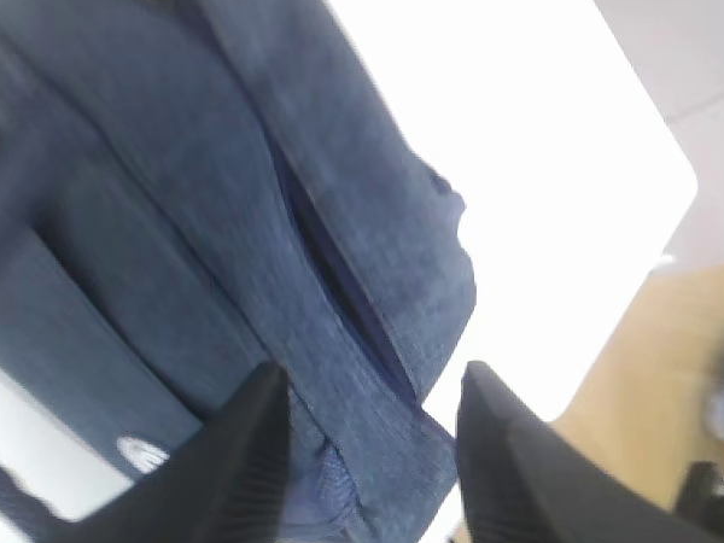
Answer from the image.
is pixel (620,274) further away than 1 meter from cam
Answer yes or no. no
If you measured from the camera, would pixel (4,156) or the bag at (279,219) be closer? pixel (4,156)
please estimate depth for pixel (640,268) 0.613 meters
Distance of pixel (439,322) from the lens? 0.235 meters
